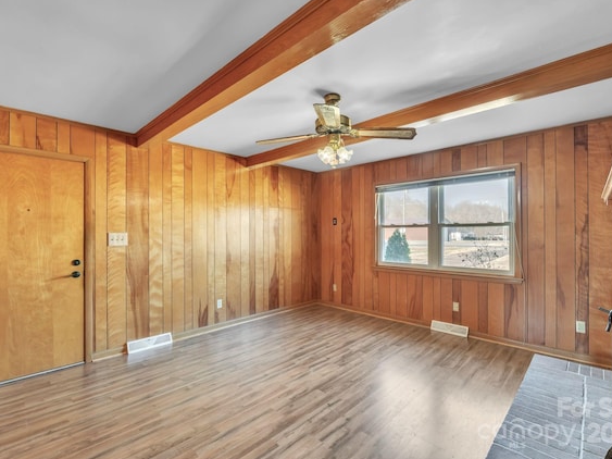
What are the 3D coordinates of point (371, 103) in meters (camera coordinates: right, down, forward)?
(0.56, -1.05, 2.44)

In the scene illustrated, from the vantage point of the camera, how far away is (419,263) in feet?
13.3

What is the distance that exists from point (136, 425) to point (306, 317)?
2.69 m

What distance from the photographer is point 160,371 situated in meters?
2.82

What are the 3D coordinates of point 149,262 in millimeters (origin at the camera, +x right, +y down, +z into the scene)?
(-1782, 381, 3491)

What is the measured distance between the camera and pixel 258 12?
1.47 meters

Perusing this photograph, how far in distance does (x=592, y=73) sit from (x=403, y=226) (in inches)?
106

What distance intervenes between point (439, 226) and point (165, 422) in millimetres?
3516

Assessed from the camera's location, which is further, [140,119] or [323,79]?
[140,119]

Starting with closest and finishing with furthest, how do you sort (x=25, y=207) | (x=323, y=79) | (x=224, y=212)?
(x=323, y=79) < (x=25, y=207) < (x=224, y=212)

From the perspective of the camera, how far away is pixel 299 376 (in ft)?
8.59

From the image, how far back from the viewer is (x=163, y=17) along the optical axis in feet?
5.04

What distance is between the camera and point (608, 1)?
132 cm

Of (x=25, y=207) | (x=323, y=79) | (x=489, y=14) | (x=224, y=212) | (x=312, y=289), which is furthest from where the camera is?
(x=312, y=289)

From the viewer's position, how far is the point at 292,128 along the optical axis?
3.07m

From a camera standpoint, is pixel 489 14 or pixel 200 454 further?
pixel 200 454

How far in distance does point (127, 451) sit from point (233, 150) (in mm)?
3211

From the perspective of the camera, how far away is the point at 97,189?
3.17 metres

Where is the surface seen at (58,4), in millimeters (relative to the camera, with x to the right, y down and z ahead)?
(-1176, -1072, 1474)

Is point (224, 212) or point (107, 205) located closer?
point (107, 205)

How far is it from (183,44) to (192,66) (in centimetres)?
24

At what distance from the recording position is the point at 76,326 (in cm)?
306

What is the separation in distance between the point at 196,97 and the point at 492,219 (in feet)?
11.0
